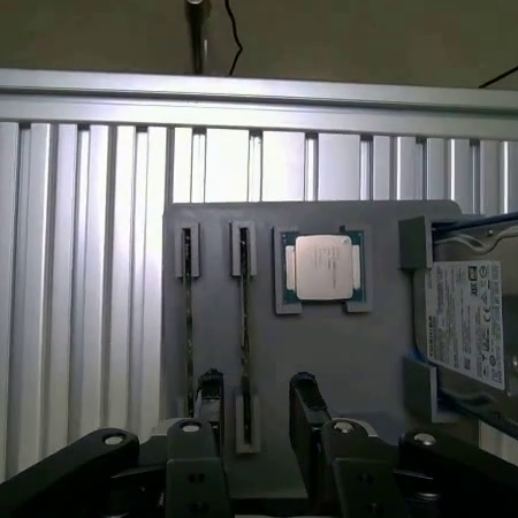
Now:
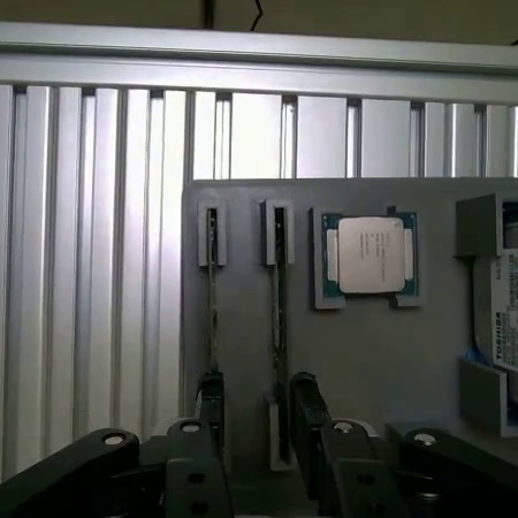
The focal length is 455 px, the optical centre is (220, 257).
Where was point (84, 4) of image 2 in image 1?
[85, 29]
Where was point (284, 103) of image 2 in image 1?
[252, 136]
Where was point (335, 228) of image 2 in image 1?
[293, 244]
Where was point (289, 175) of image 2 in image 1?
[256, 198]
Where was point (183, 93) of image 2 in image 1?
[164, 129]
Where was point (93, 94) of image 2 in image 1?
[87, 130]
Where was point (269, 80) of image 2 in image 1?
[238, 117]
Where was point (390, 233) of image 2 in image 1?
[340, 248]
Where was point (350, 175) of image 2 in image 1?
[308, 198]
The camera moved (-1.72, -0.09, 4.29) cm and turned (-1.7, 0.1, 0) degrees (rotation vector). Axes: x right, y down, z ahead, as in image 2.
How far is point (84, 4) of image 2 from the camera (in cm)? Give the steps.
In image 1: (85, 29)
Lens distortion: small
With the camera's turn undone = (85, 29) rotated by (1.7, -0.1, 0) degrees = (82, 12)
Shift in y = 12 − 4 = 8 px, too small to triangulate
Depth by eye ≈ 109.7 cm
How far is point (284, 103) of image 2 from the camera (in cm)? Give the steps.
In image 1: (252, 136)
Lens distortion: small
With the camera's turn undone = (252, 136) rotated by (1.7, -0.1, 0) degrees = (251, 121)
Shift in x = 251 − 284 = -33 px
Pixels from centre = 251 − 220 = 31 px
Depth = (focal length × move right − pixels from centre × move ahead) / shift = (455 × (-1.72) − 31 × 4.29) / (-33) = (-782.6 − 132.99) / (-33) = -915.59 / (-33) = 27.7 cm
